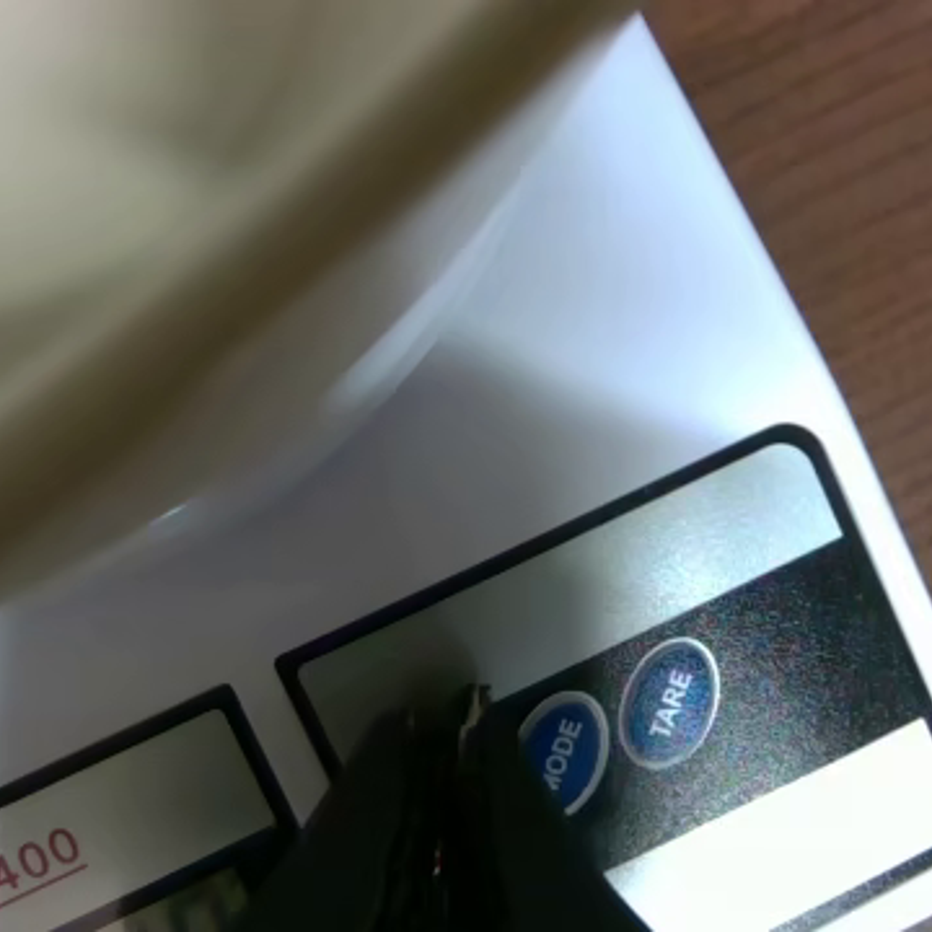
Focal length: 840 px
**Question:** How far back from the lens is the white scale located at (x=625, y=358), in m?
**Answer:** The depth is 0.097 metres.

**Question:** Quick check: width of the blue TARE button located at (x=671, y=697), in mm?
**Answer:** Best guess: 11 millimetres.

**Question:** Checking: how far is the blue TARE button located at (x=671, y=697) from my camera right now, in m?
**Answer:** About 0.096 metres from the camera.

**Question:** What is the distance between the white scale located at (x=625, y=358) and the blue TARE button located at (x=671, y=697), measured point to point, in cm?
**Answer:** Looks like 3.9 centimetres.

